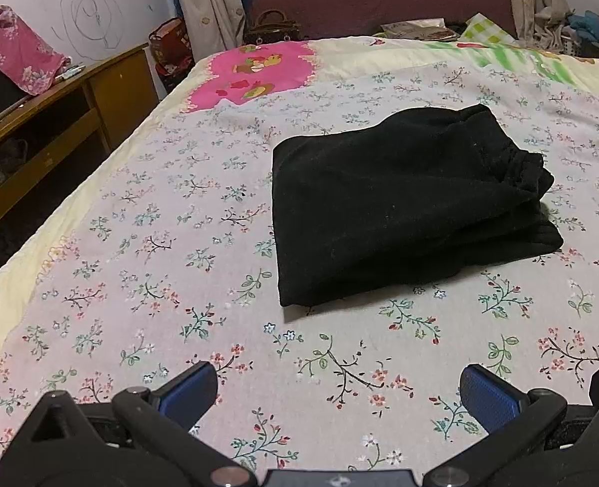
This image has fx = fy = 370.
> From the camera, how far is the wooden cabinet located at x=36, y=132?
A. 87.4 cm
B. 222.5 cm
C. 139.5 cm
A. 87.4 cm
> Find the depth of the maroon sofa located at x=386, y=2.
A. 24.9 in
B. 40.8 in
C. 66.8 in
C. 66.8 in
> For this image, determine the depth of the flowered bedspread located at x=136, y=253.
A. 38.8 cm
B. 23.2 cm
A. 38.8 cm
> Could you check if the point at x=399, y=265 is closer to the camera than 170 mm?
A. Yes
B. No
B. No
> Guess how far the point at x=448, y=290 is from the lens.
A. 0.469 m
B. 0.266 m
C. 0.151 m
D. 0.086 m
B. 0.266 m
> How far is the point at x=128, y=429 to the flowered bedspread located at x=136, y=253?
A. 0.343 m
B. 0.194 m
A. 0.343 m
